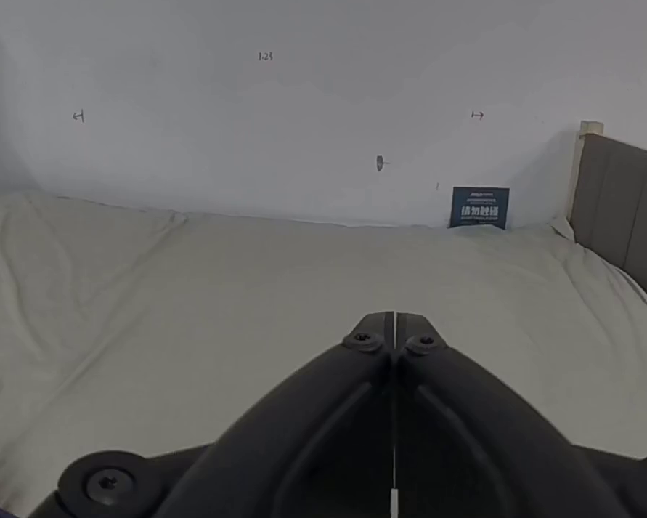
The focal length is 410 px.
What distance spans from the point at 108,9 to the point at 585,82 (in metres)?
1.494

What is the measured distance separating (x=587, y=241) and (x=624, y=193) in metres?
0.194

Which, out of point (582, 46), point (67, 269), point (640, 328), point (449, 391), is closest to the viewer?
point (449, 391)

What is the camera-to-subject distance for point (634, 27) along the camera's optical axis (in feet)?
2.863

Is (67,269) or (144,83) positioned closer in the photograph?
(67,269)

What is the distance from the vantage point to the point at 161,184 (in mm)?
1224

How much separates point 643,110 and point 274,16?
119.5 centimetres

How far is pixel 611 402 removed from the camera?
0.484 metres

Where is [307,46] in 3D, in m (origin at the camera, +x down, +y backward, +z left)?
(-0.566, -1.013, 0.057)

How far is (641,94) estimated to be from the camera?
3.158ft

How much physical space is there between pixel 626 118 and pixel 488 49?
1.740ft

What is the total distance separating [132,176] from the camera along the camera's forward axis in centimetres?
122.5

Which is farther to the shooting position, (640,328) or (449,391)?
(640,328)

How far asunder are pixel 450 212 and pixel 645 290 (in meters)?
0.612

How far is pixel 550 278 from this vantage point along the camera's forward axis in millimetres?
817

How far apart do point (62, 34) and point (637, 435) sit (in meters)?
1.694

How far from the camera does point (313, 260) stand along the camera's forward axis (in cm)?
95.1

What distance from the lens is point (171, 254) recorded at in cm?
93.1

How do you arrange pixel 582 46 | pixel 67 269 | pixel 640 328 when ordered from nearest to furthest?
pixel 640 328 < pixel 67 269 < pixel 582 46

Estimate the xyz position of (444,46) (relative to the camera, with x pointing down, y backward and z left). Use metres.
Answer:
(-0.570, -0.976, -0.324)

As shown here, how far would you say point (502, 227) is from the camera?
1.189 m

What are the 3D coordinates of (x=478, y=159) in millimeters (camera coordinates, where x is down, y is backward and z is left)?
(-277, -1107, -447)

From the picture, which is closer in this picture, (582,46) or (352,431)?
(352,431)
